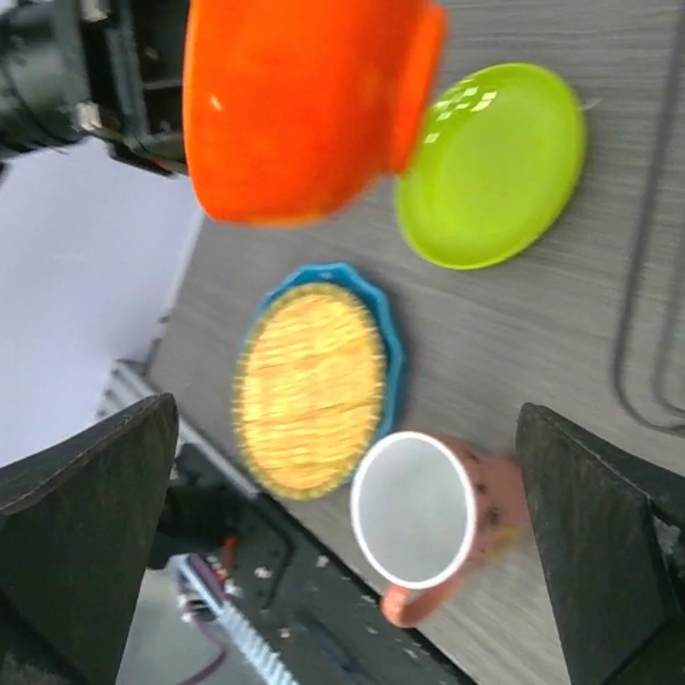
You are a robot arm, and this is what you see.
The lime-green plate near [487, 163] stays put; if you carried the orange bowl near [296, 100] there, would you move it right or left across the image?
Options: right | left
Answer: right
To get the orange bowl near [296, 100] over to the lime-green plate near [487, 163], would it have to move closer to the camera or farther from the camera?
Options: farther | closer
Answer: farther
